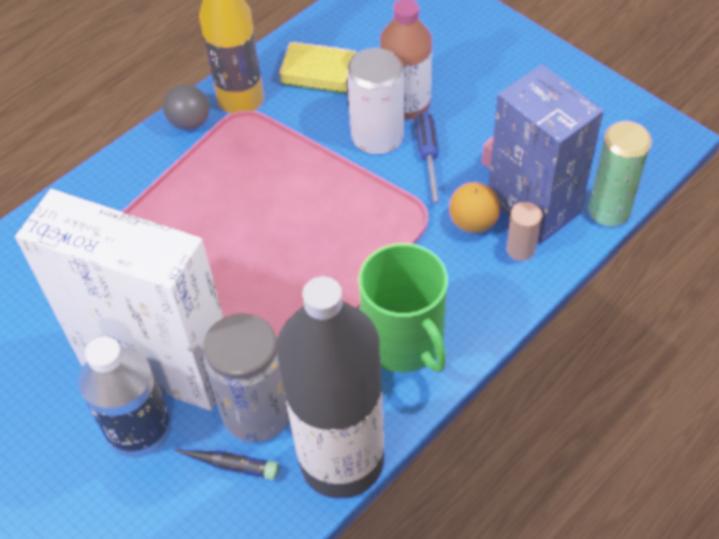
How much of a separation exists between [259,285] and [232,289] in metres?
0.030

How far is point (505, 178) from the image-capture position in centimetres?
123.3

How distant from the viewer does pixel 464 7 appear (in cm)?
149.4

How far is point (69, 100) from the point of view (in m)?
2.579

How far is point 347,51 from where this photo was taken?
1.412 metres

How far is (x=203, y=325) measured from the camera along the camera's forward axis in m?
1.048

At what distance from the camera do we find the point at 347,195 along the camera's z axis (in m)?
1.301

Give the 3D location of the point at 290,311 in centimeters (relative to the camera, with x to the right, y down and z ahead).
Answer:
(-7.8, 4.7, 120.6)

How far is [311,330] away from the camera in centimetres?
86.3

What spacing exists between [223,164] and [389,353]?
361 mm

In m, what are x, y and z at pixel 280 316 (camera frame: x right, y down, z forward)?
(-0.088, 0.053, 1.203)

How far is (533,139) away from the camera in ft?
3.746

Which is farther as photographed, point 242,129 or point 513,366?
point 513,366

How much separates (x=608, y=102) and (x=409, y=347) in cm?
49.1

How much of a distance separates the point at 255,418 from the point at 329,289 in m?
0.270

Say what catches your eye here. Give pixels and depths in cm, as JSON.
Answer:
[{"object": "cylinder", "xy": [523, 231], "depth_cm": 119.1}, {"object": "box", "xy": [126, 288], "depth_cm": 98.5}, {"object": "bottle", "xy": [410, 54], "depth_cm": 128.3}, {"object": "sponge", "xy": [316, 67], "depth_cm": 139.6}]

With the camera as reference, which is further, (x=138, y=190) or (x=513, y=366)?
(x=513, y=366)

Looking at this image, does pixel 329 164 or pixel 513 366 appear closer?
pixel 329 164
